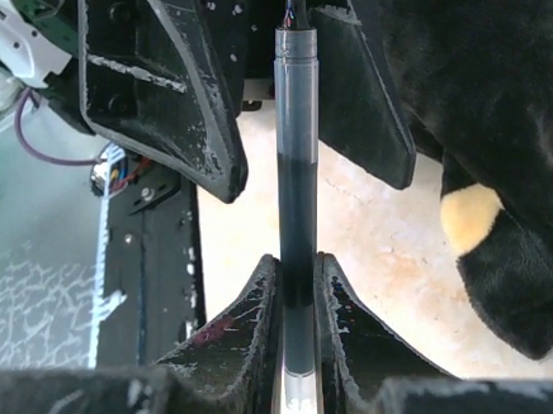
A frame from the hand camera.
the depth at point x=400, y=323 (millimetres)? 364 mm.
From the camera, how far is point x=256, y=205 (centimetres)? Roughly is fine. 50 cm.
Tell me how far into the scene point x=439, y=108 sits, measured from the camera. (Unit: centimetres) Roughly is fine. 29 cm.
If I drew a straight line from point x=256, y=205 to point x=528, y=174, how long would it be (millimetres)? 270 mm.
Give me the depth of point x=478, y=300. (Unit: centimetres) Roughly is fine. 29 cm.
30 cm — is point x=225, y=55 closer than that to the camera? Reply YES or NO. YES.
